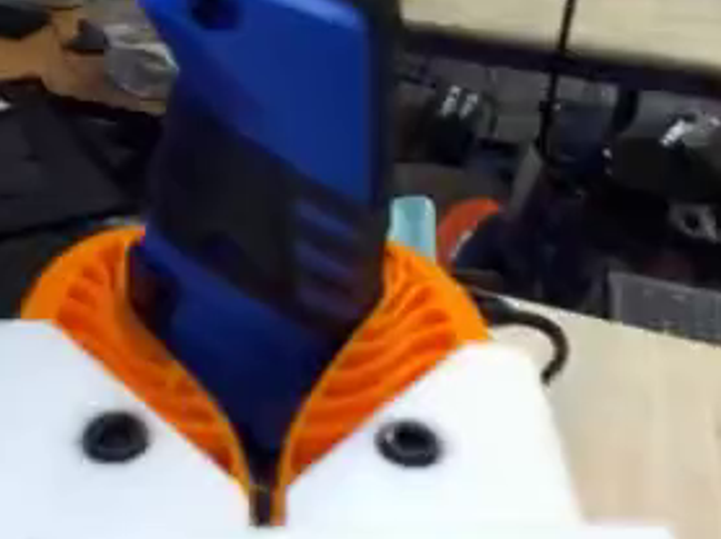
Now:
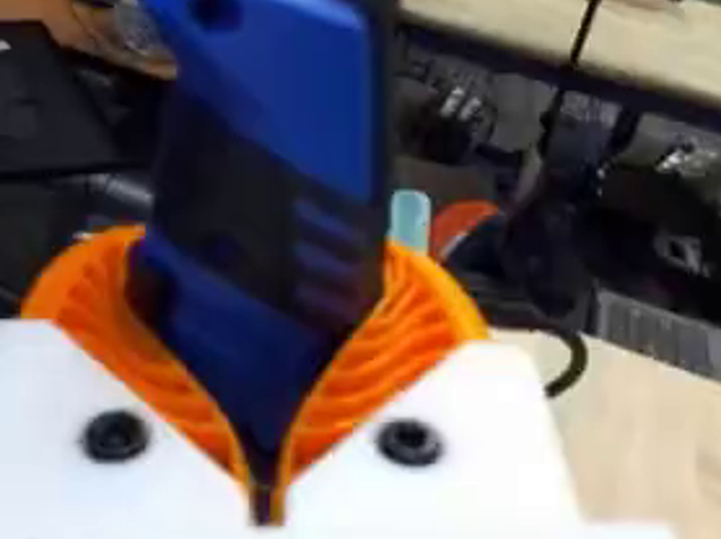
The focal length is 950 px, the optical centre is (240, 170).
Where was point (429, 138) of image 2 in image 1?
[429, 139]
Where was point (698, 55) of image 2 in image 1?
[685, 26]
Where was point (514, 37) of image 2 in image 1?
[504, 30]
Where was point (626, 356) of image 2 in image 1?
[637, 334]
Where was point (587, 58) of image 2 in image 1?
[576, 41]
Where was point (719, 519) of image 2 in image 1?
out of view
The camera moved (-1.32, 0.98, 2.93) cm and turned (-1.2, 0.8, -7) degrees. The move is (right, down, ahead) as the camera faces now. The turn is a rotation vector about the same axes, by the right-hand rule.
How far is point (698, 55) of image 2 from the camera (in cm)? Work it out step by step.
In image 1: (685, 26)
Lens distortion: small
Corrected for the turn = (685, 26) rotated by (1.2, -0.8, 7) degrees = (686, 61)
Shift in x = 686 - 698 = -12 px
Pixels from centre = 686 - 240 = 446 px
Depth = (focal length · move right - pixels from centre · move ahead) / shift = (950 · (-1.32) - 446 · 2.93) / (-12) = (-1254 - 1306.78) / (-12) = -2560.78 / (-12) = 213.4 cm
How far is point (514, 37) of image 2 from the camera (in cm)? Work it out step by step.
In image 1: (504, 30)
Lens distortion: small
Corrected for the turn = (504, 30) rotated by (1.2, -0.8, 7) degrees = (507, 43)
Shift in x = 507 - 514 = -7 px, too small to triangulate
Depth by eye ≈ 187.9 cm
